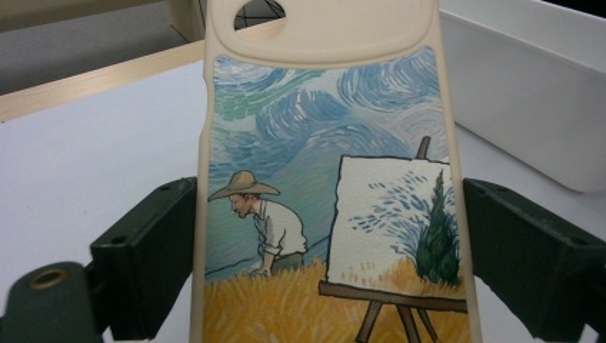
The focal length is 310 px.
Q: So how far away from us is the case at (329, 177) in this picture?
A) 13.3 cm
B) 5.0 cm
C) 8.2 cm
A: C
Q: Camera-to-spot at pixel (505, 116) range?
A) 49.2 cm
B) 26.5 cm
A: B
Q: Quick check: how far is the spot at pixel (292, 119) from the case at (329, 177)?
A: 1.9 cm
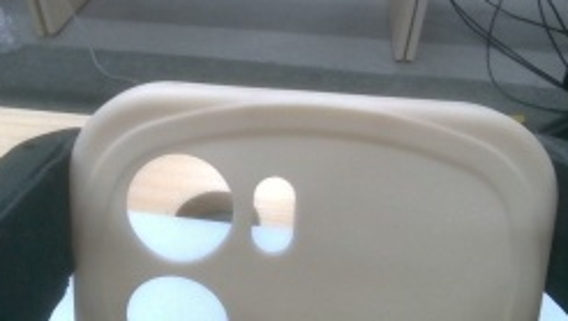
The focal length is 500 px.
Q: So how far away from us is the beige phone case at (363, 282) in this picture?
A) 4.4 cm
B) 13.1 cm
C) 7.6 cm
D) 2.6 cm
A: C
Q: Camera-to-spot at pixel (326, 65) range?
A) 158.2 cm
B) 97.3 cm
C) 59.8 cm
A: A
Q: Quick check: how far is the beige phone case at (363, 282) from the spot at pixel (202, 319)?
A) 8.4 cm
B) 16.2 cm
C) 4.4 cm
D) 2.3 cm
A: B
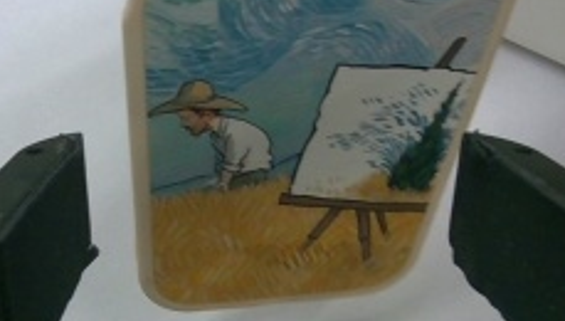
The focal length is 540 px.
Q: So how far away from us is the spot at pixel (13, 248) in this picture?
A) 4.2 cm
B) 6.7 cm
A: B
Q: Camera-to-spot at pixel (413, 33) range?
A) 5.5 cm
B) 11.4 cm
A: B
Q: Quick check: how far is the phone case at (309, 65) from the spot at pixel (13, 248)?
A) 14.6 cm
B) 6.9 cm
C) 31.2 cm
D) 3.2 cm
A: B
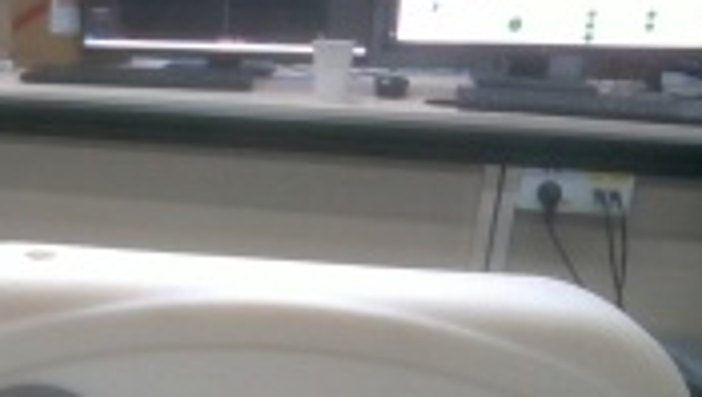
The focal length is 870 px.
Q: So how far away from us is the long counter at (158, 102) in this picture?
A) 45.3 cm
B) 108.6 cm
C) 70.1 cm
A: B
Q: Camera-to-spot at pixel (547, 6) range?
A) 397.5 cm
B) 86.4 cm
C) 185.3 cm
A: C
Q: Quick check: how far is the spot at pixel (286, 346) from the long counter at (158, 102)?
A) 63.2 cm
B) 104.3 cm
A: B
